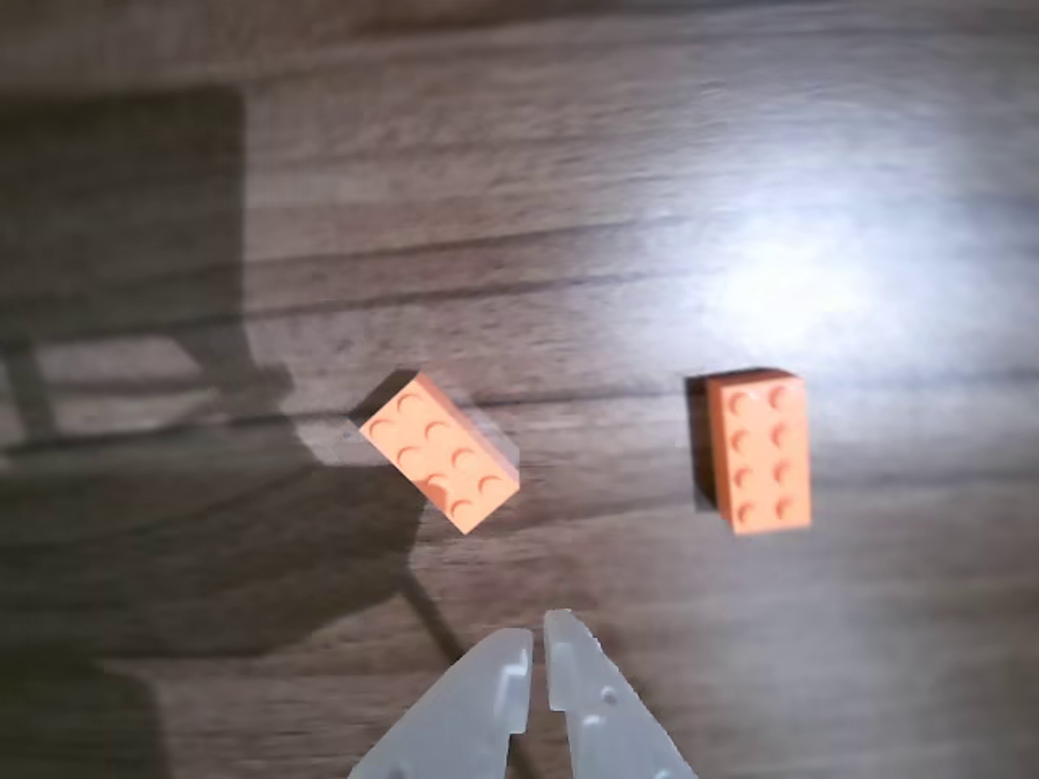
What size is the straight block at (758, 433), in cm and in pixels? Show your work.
Physical size ≈ 3.3 cm
Endpoints: (755, 379), (766, 532)
Size in the image = √((766 - 755)² + (532 - 379)²) = 153 px
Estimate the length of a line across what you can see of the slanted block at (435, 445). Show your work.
Physical size ≈ 3.1 cm
Endpoints: (390, 400), (497, 507)
Size in the image = √((497 - 390)² + (507 - 400)²) = 151 px
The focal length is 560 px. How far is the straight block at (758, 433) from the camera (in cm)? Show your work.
Distance from the camera = focal length · physical size / size in the image = 560 · 3.3 / 153 = 12.1 cm
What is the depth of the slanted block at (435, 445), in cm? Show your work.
Distance from the camera = focal length · physical size / size in the image = 560 · 3.1 / 151 = 11.5 cm
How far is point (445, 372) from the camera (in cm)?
12.1
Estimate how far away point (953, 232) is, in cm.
11.4
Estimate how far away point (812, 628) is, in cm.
13.8
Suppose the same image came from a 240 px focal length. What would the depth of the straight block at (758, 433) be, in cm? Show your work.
Distance from the camera = focal length · physical size / size in the image = 240 · 3.3 / 153 = 5.2 cm
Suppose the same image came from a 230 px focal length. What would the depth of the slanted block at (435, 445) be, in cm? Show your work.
Distance from the camera = focal length · physical size / size in the image = 230 · 3.1 / 151 = 4.7 cm
